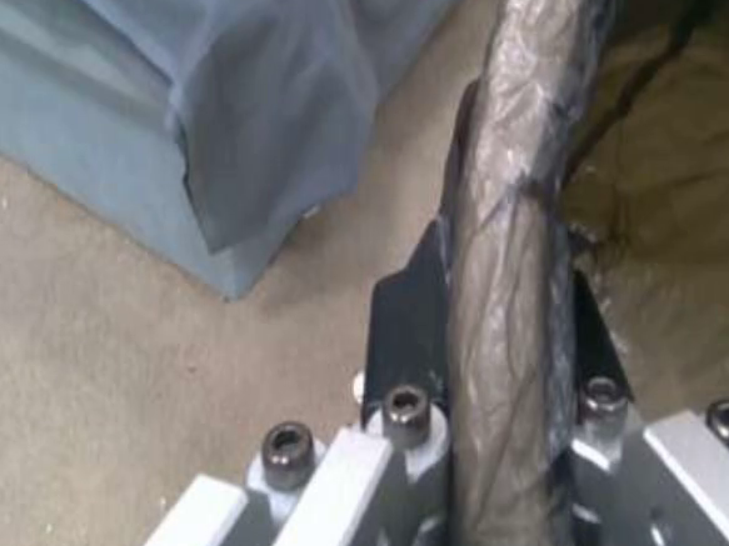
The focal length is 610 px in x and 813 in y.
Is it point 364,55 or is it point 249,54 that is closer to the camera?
point 249,54

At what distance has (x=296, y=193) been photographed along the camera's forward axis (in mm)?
491

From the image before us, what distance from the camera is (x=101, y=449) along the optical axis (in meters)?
0.534

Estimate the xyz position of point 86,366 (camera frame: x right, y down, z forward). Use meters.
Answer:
(-0.247, 0.063, 0.573)

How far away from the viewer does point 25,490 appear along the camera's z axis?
51.6 centimetres

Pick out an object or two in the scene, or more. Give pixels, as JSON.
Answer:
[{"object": "trash bin", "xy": [499, 196]}]

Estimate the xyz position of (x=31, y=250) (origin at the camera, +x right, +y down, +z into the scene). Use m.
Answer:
(-0.328, -0.017, 0.635)

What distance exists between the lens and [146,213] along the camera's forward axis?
0.587 meters

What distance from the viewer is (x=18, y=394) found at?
0.557 m

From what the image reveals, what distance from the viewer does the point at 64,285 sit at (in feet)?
2.021

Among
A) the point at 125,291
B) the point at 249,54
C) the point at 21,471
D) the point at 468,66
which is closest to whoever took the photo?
the point at 249,54

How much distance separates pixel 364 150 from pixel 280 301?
0.549 ft

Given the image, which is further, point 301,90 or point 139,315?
point 139,315

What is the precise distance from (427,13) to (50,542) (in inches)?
19.60

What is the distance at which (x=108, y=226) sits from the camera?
651 millimetres

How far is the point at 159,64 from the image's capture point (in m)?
0.385

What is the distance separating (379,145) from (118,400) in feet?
1.153

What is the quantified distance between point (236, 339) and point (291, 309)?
0.056 metres
